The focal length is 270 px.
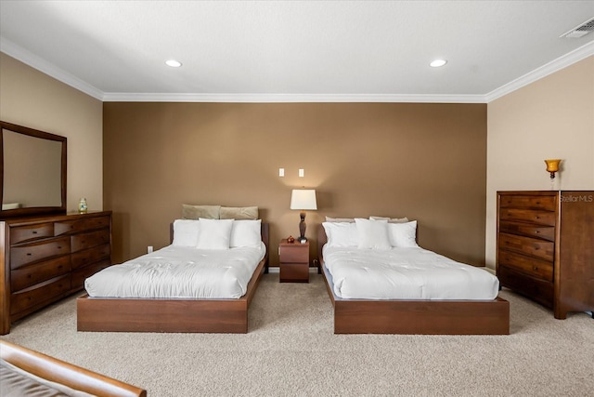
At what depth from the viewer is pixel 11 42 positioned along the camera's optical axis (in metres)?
2.82

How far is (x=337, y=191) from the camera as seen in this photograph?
4.34 metres

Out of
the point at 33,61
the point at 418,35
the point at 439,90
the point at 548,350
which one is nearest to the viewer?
the point at 548,350

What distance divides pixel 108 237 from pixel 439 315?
415cm

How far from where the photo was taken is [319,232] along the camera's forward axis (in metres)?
4.23

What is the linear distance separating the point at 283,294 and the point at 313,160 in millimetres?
2069

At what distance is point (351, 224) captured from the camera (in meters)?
3.90

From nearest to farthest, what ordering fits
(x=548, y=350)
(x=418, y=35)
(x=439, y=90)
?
(x=548, y=350), (x=418, y=35), (x=439, y=90)

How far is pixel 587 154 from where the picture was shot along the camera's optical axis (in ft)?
9.57

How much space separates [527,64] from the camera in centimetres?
327

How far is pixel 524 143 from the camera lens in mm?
3691

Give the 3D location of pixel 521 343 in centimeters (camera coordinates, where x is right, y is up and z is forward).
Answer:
(186, -120, 228)

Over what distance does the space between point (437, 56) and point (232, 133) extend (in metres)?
2.93

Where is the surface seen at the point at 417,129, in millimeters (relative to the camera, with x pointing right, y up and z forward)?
(1899, 1085, 4332)

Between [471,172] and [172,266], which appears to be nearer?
[172,266]

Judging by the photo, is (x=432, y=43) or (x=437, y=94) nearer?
(x=432, y=43)

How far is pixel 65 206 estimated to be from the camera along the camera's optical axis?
11.7 ft

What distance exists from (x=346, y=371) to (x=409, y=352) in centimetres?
58

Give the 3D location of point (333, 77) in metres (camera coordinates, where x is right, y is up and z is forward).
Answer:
(0.48, 1.59, 3.61)

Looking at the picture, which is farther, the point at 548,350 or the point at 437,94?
the point at 437,94

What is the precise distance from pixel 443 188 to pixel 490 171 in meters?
0.76

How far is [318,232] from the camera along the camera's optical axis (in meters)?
4.25

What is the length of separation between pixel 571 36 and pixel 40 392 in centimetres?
445
